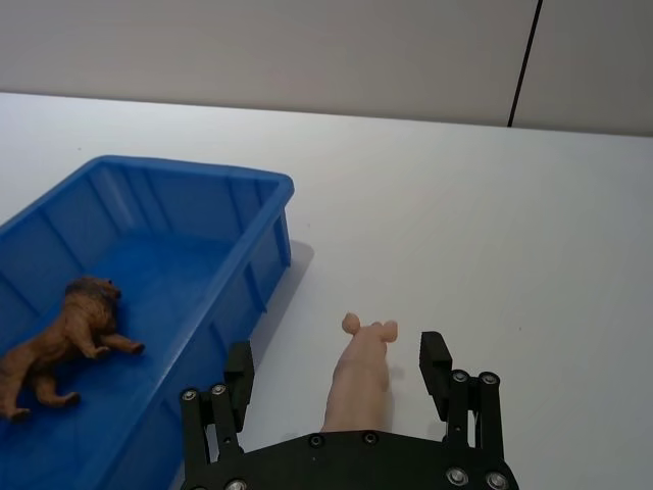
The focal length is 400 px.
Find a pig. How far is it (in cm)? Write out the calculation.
Pixel: (362, 381)
Edge pixels: (334, 372), (389, 381)
Size in pixels = √((389 − 334)² + (381 − 372)²) = 56 px
True size ≈ 2.8 cm
Depth = focal length × true size / size in pixels = 400 × 2.8 / 56 = 20.0 cm
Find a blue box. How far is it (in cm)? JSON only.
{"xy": [195, 168], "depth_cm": 30.2}
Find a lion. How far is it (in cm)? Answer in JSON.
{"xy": [61, 342], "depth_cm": 24.5}
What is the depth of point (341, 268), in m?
0.314
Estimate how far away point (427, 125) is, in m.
0.448
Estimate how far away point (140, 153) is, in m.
0.465
